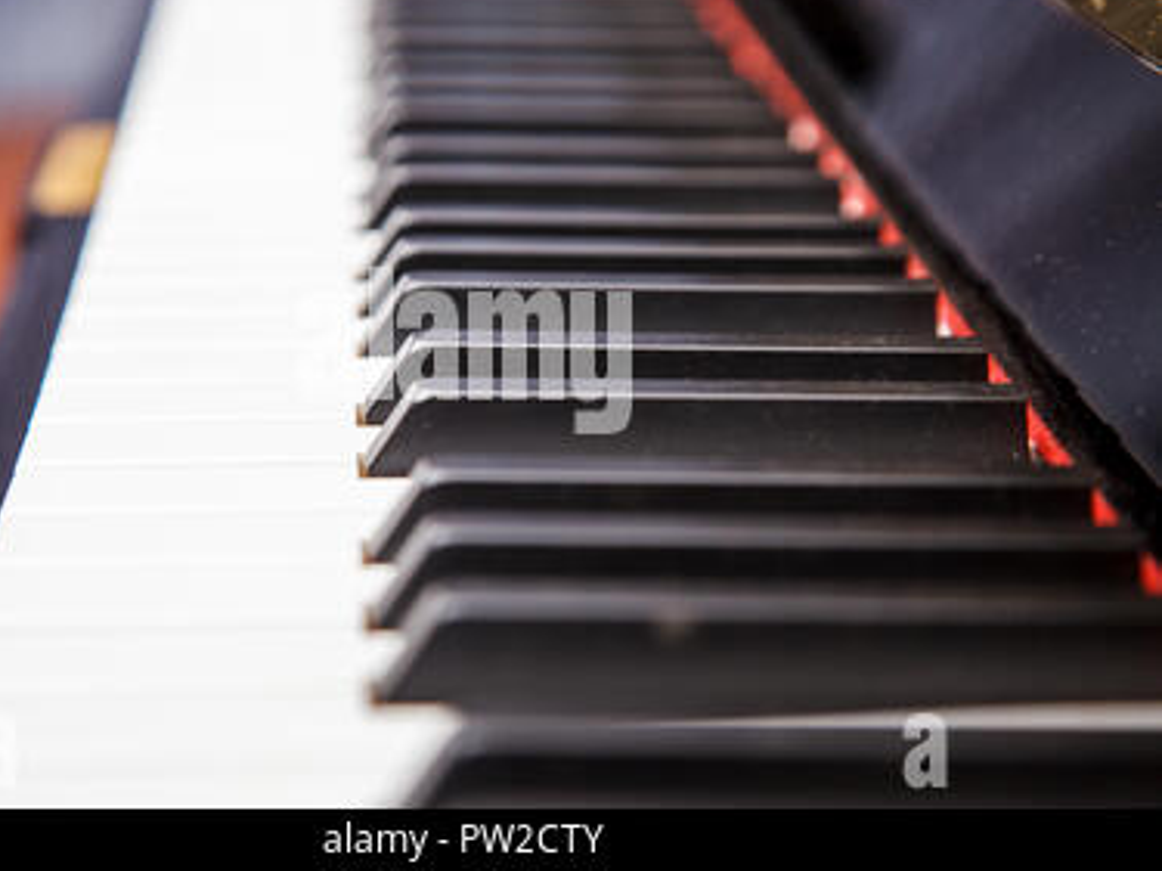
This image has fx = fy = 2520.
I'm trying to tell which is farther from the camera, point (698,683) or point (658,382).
Point (658,382) is further.
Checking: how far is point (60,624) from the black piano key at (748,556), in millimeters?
Estimated: 86 millimetres.
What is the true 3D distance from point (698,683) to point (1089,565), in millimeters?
About 54 millimetres.
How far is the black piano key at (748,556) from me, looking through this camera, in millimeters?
313 millimetres from the camera.
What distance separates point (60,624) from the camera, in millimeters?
314 millimetres or so.
